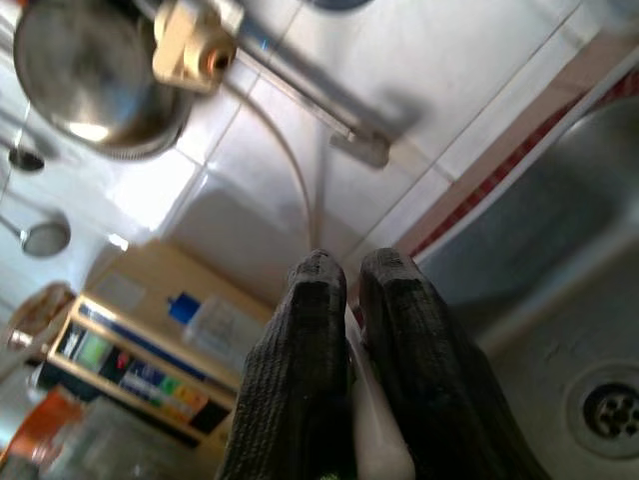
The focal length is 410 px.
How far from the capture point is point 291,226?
58.6cm

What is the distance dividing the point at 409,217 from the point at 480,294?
13.8 centimetres

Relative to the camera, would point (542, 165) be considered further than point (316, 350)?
Yes

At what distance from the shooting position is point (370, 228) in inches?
22.47

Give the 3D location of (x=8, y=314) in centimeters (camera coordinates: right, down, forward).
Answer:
(-55.2, 13.7, 70.3)

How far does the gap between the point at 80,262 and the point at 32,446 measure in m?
0.328

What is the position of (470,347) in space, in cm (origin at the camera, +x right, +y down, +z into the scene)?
(2.4, 1.8, 6.5)

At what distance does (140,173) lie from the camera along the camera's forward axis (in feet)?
1.909

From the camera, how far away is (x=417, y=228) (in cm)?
53.6

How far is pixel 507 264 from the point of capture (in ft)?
1.520

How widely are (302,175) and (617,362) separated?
403 mm

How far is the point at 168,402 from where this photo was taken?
0.509 metres

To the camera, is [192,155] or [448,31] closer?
[448,31]

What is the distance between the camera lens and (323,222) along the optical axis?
1.888ft

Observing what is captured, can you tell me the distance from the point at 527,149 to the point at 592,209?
95 millimetres

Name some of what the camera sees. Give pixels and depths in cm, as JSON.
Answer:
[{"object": "white sticks", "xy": [376, 446], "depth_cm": 5.4}]

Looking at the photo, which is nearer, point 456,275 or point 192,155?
point 456,275

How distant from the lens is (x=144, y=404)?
515 millimetres
